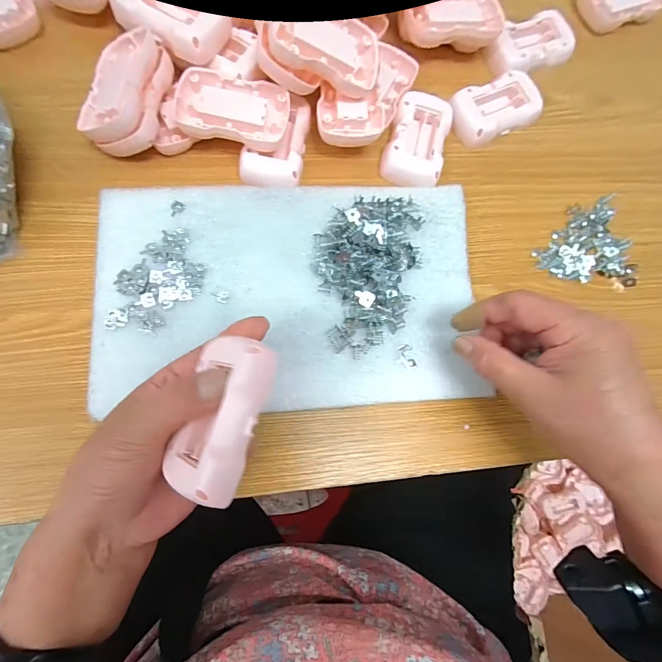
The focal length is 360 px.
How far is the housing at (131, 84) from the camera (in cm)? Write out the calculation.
Edges: (152, 33), (108, 154)
Actual size ~ 10.4 cm
Apparent size = sqrt((152 - 108)**2 + (154 - 33)**2) = 129 px
Depth = focal length * actual size / apparent size = 360 * 10.4 / 129 = 29.0 cm
